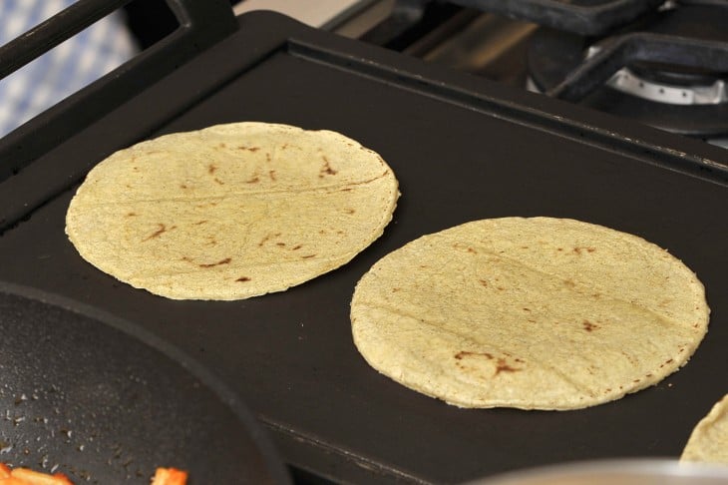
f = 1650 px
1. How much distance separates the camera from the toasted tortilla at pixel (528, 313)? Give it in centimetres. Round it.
Its depth is about 68 cm.
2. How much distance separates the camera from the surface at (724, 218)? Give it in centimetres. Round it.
Its depth is about 73 cm.
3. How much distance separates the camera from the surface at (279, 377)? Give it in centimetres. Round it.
Its depth is about 66 cm.
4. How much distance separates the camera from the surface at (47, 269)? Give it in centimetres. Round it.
Its depth is about 72 cm.
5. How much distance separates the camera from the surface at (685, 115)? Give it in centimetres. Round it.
Its depth is about 84 cm.
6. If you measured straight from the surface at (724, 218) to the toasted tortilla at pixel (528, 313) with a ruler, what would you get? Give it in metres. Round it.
My estimate is 0.11 m.
